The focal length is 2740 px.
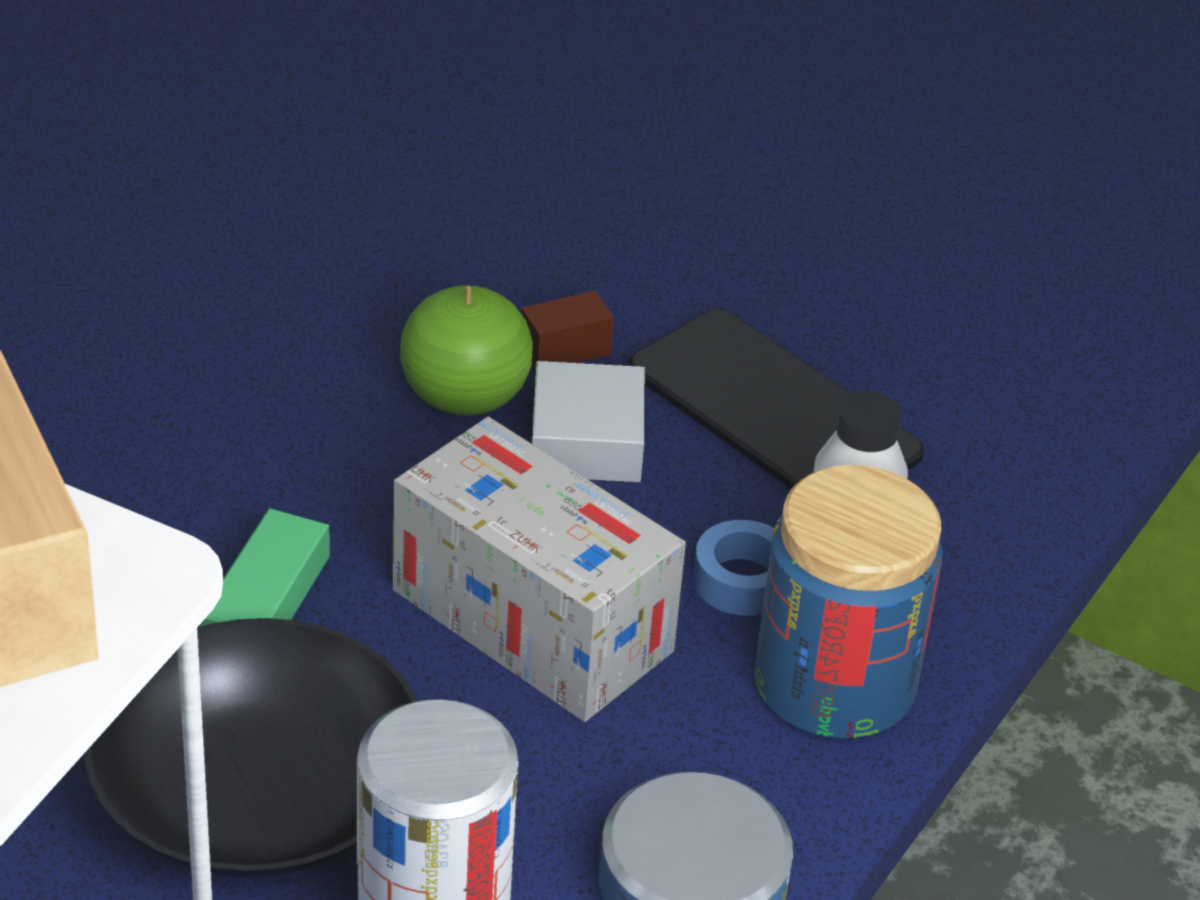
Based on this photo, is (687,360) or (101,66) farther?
(101,66)

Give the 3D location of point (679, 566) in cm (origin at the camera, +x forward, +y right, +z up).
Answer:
(130.9, 3.8, -5.6)

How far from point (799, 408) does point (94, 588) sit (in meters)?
0.630

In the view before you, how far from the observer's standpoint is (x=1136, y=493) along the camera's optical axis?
57.46 inches

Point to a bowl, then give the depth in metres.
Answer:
(255, 747), 1.283 metres

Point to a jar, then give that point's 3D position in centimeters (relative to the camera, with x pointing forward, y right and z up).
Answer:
(848, 601), at (124.8, 11.3, -6.9)

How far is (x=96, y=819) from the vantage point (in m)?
1.250

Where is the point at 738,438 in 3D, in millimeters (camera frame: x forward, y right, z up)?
(1462, 74, 6)

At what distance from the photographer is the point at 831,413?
1482mm

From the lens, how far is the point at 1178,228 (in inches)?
64.61

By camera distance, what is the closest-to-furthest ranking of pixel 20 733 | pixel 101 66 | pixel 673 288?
pixel 20 733 → pixel 673 288 → pixel 101 66

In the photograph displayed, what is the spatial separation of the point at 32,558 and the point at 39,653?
4.2 cm

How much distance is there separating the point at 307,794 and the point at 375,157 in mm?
510

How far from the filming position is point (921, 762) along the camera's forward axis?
1.306m

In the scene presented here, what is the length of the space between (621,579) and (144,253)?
1.410 ft

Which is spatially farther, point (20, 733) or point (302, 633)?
point (302, 633)

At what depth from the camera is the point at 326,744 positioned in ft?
4.221

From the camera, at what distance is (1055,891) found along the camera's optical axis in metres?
2.412

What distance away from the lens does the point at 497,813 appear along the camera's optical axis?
112.3 centimetres
